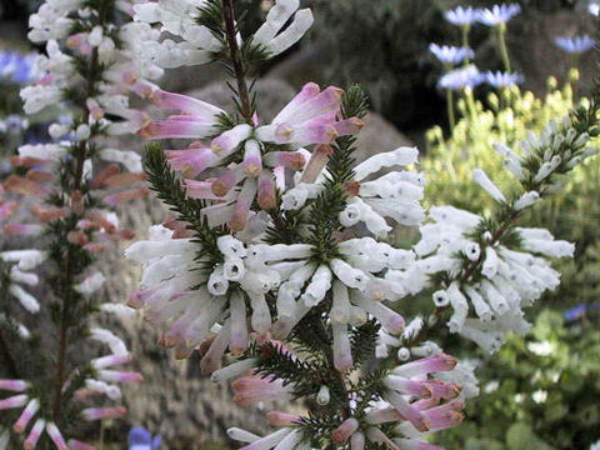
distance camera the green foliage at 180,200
36.5 centimetres
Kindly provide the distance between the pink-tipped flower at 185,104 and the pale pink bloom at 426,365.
11.0 centimetres
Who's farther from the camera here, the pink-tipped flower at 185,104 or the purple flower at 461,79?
the purple flower
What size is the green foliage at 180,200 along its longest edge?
3.8 centimetres
